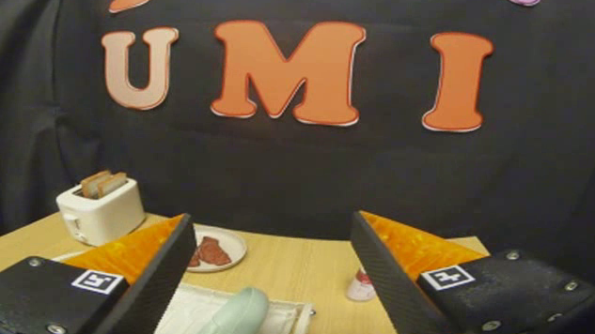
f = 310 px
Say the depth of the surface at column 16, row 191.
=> About 721 millimeters
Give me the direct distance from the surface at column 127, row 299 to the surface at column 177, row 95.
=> About 750 millimeters
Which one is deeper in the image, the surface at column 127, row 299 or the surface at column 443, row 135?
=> The surface at column 443, row 135
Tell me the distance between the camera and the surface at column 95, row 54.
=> About 739 millimeters
